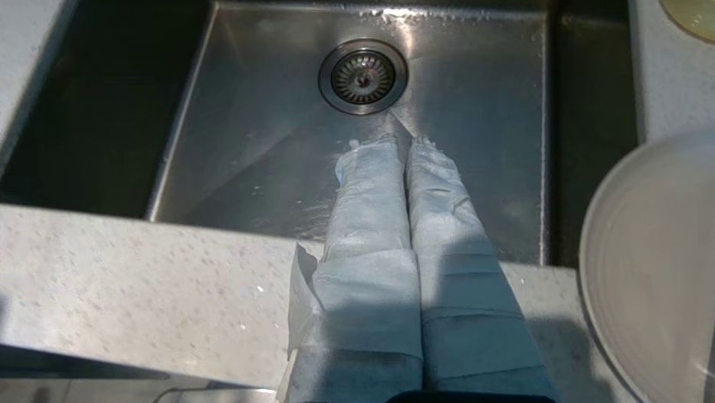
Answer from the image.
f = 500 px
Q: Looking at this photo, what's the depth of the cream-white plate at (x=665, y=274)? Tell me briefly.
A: 301 millimeters, roughly.
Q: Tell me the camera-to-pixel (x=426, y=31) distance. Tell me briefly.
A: 669 millimeters from the camera.
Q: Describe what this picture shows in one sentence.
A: Two gripper fingers wrapped in pale material reach over a speckled countertop toward a sink, with part of a round, pale dish at the right.
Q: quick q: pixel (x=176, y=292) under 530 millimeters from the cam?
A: Yes
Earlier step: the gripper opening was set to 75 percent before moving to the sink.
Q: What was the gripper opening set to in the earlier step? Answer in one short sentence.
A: The gripper opening was set to 75 percent.
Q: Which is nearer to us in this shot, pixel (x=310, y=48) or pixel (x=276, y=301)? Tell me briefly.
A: Pretty sure it's pixel (x=276, y=301).
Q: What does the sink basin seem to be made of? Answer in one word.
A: Metal
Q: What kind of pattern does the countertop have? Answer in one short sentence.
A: The countertop has small speckles on a pale background.
